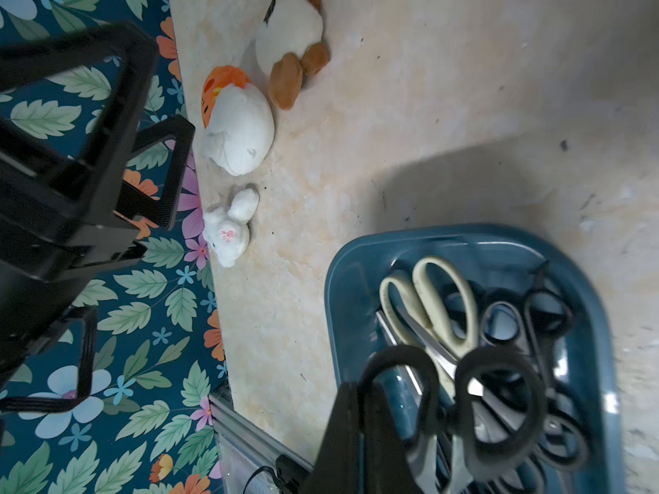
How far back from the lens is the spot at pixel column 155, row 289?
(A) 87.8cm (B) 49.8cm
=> (B) 49.8cm
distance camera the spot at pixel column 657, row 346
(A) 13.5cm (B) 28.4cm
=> (A) 13.5cm
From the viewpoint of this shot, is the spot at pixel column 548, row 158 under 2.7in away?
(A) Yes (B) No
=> (B) No
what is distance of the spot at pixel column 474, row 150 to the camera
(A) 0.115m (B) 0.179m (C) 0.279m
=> (B) 0.179m
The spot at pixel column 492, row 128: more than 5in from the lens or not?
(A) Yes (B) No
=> (A) Yes
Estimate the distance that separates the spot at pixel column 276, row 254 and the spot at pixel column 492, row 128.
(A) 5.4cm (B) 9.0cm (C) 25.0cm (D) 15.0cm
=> (C) 25.0cm
